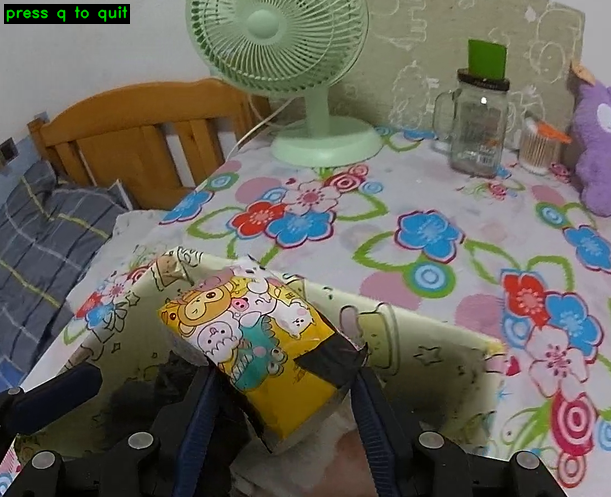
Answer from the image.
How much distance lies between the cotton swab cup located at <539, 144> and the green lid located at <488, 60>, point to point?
161mm
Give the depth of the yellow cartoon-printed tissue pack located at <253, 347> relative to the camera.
109mm
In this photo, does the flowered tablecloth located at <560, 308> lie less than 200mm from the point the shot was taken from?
no
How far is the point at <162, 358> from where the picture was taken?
197mm
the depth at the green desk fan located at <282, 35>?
317mm
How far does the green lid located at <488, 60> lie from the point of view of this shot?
328mm
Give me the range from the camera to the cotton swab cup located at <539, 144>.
400mm
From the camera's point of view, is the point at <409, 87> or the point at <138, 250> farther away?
the point at <409, 87>
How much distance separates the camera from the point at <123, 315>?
169mm
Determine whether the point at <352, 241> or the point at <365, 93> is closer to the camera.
the point at <352, 241>
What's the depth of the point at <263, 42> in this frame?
326mm
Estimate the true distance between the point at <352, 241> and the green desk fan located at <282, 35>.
240mm
